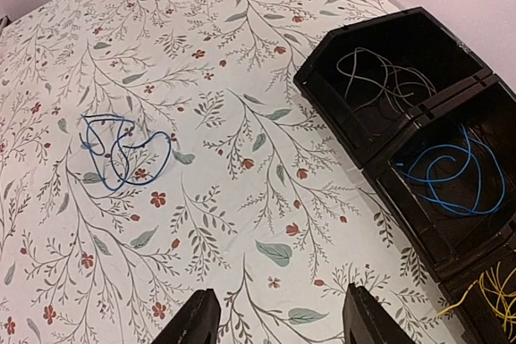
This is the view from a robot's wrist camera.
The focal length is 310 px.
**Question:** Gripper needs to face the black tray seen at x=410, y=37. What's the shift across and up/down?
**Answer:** Adjust 16.7 cm to the right and 6.7 cm up.

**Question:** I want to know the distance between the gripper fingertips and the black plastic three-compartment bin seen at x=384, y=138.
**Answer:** It measures 18.4 cm.

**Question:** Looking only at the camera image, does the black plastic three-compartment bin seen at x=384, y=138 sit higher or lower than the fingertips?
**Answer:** The black plastic three-compartment bin seen at x=384, y=138 is higher in the camera image.

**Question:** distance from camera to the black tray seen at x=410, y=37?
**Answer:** Close to 33.5 cm.

